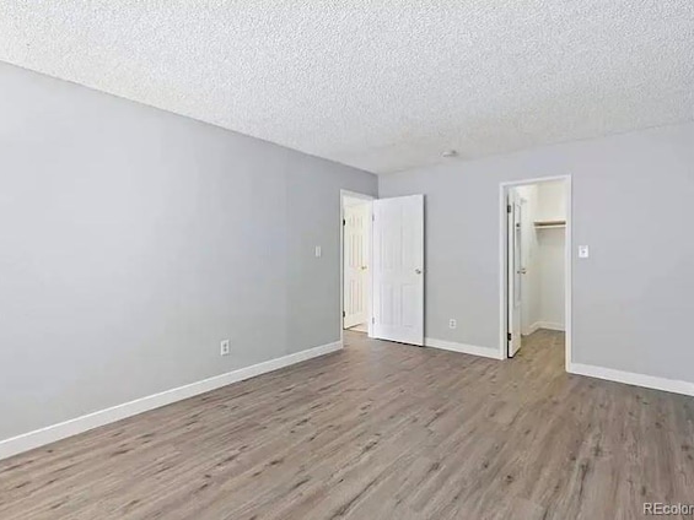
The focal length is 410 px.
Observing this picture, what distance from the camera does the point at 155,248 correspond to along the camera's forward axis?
3223 millimetres

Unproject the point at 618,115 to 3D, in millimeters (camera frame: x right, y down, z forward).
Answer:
(2255, -1202, 3508)

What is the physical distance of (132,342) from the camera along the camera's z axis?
3.07 m

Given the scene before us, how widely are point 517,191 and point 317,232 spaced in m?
2.57

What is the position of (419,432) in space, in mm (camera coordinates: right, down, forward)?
(499, 1199, 2865)

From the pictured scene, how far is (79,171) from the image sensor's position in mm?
2755

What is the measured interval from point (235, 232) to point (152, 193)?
0.87 metres

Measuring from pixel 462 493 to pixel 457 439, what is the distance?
0.63 metres

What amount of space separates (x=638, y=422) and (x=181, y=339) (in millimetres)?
3577

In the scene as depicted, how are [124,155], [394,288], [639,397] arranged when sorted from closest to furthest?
[124,155], [639,397], [394,288]

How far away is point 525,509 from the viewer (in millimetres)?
2014

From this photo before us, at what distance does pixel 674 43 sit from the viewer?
2322 millimetres

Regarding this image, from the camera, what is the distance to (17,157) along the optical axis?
2473mm

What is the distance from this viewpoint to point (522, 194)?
19.1ft

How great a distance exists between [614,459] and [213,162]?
3683 mm

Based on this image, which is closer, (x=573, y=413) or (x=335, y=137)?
(x=573, y=413)

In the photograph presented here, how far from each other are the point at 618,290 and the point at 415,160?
2506 mm

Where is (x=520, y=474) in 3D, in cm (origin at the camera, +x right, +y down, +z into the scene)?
(97, 120, 234)

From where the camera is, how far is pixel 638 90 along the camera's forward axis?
2.98 metres

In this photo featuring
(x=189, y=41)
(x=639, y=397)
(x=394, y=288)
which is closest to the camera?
(x=189, y=41)

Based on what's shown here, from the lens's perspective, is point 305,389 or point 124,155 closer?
point 124,155

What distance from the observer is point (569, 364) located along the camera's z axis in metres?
4.29

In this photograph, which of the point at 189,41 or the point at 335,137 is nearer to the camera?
the point at 189,41
